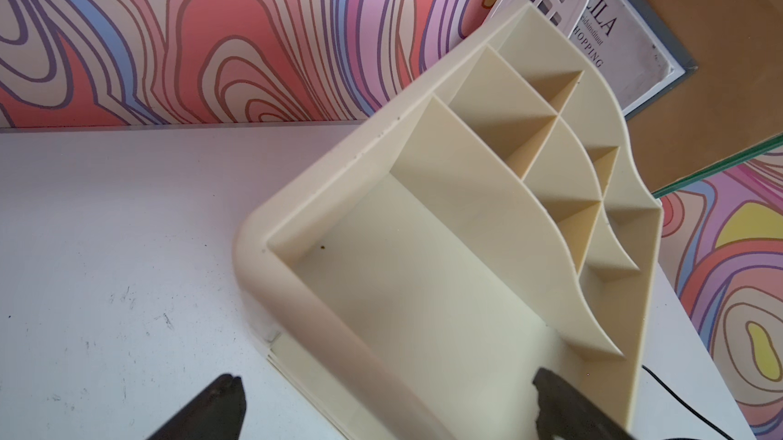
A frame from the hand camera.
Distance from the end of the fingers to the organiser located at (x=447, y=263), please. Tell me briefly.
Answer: Something like 8.1 cm.
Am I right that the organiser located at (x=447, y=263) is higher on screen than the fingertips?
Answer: Yes.
